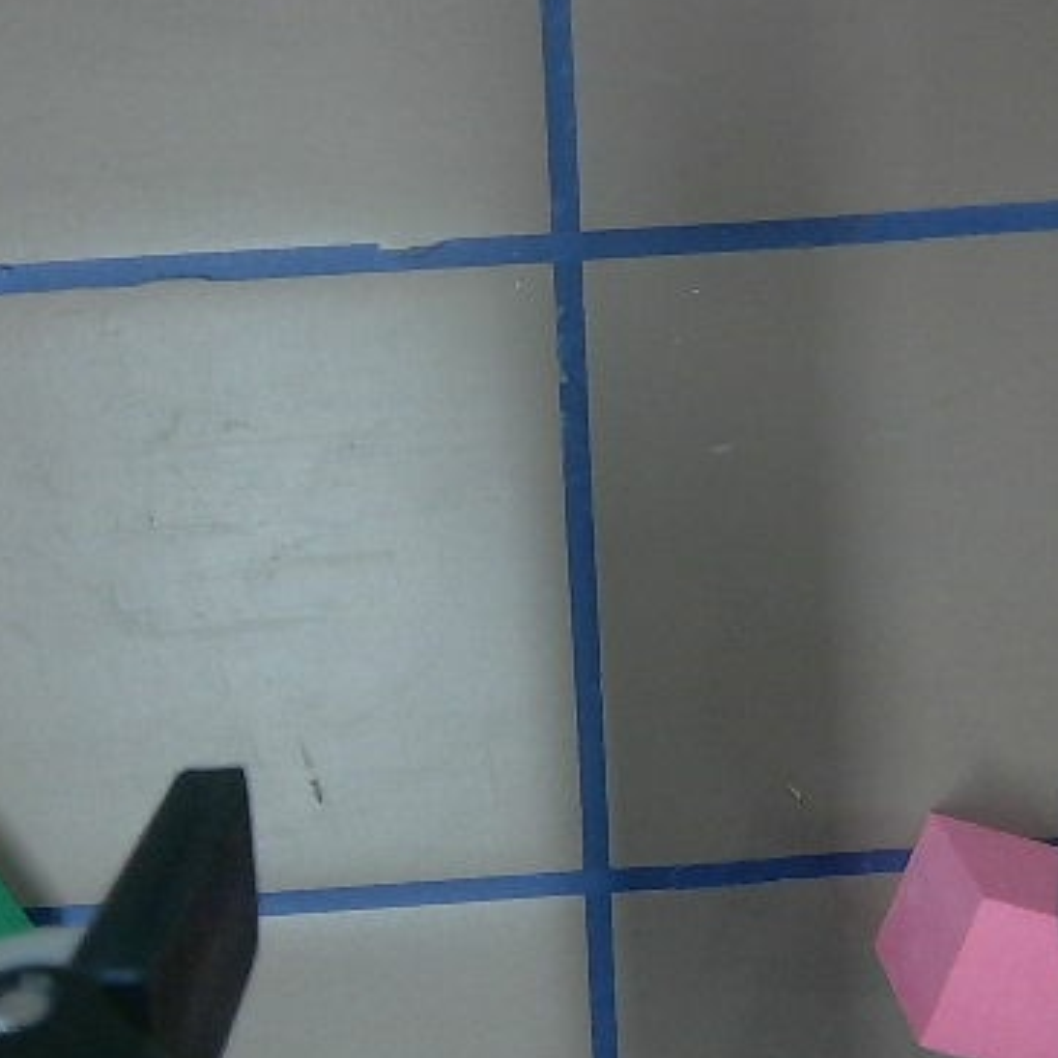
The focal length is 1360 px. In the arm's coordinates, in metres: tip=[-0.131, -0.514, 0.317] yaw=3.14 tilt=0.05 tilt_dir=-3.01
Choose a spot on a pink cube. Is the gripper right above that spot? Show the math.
Pink cube: pixel (989, 986)
Going straight down, the gripper lands at: (568, 389)
Gap right in the image ≈ 0.138 m
Gap up in the image ≈ -0.200 m
Image right, in the arm's axes = (cos(yaw), sin(yaw)) = (cos(3.14), sin(3.14)) = (-1.000, 0.002)
Image up, in the arm's axes = (-sin(yaw), cos(yaw)) = (-0.002, -1.000)
Move = gap right × image right + gap up × image up = 0.138 × (-1.000, 0.002) + (-0.200) × (-0.002, -1.000) = (-0.138, 0.200) m
Goal = tip + move = (-0.131, -0.514) + (-0.138, 0.200) = (-0.269, -0.314) m
Distance to move = √((-0.138)² + 0.200²) = 0.243 m
Lined up (within 0.02 m)? 0.243 ≥ 0.02, so no
